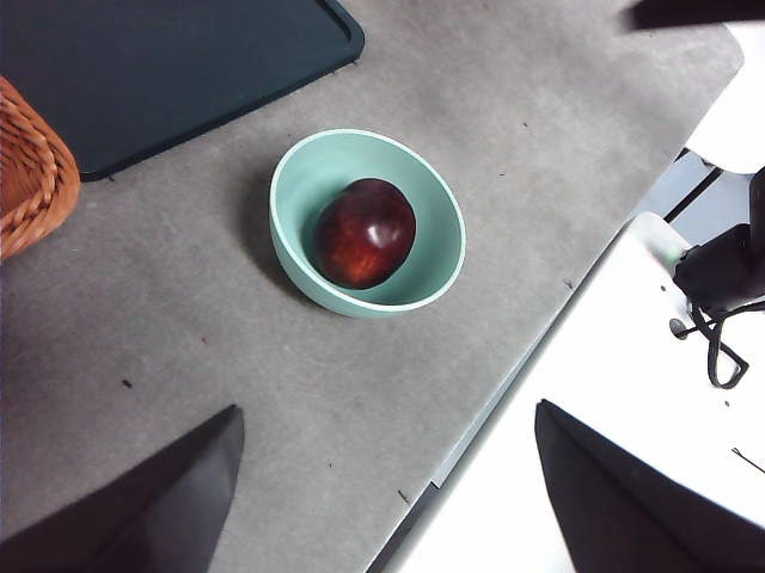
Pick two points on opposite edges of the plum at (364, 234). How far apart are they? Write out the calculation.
Physical size ≈ 5.4 cm
Edges: (332, 204), (399, 267)
Size in the image = √((399 − 332)² + (267 − 204)²) = 92 px
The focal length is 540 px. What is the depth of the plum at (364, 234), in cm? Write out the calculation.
Depth = focal length × physical size / size in the image = 540 × 5.4 / 92 = 31.7 cm
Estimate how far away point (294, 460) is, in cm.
29.1
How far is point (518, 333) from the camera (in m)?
0.39
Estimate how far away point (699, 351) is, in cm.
44.6
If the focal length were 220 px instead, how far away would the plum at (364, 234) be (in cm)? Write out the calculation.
Depth = focal length × physical size / size in the image = 220 × 5.4 / 92 = 12.9 cm
